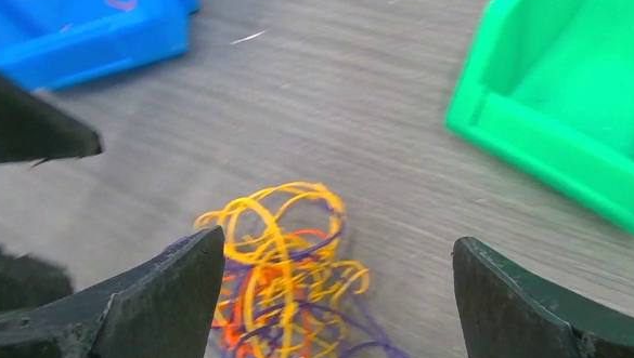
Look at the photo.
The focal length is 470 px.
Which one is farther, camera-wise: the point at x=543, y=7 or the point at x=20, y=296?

When the point at x=543, y=7 and the point at x=20, y=296 are compared by camera distance, the farther is the point at x=543, y=7.

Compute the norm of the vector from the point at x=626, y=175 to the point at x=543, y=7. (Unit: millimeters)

The point at x=626, y=175 and the point at x=543, y=7 sit about 100 millimeters from each other.

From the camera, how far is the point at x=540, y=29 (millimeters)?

The picture puts the point at x=540, y=29 at a depth of 256 millimeters.

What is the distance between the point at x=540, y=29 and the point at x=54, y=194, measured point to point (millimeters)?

From the point at x=540, y=29 to the point at x=54, y=194 it is 341 millimeters.

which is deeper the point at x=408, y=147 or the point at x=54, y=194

Between the point at x=408, y=147 and the point at x=54, y=194, the more distant from the lens is the point at x=54, y=194.

